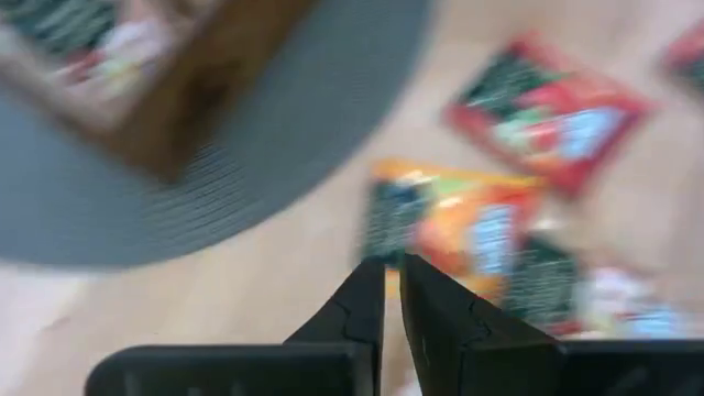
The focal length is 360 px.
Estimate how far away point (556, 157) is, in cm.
16.7
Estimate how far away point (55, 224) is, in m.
0.186
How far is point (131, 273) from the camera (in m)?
0.175
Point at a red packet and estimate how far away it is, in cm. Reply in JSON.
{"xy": [543, 111], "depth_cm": 17.4}
